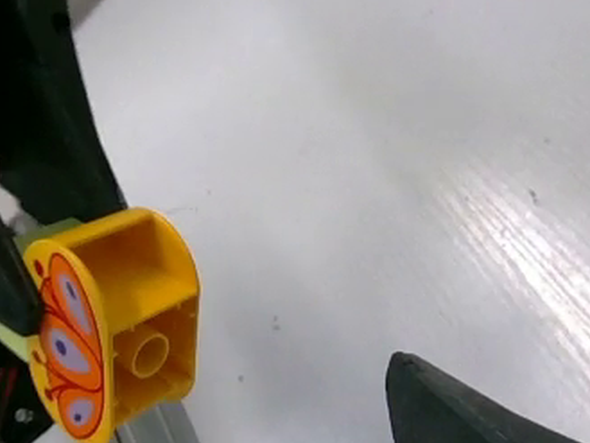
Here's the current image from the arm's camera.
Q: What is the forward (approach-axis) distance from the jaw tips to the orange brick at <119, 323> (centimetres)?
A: 2.1 centimetres.
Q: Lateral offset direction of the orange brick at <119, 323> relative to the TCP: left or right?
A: Left.
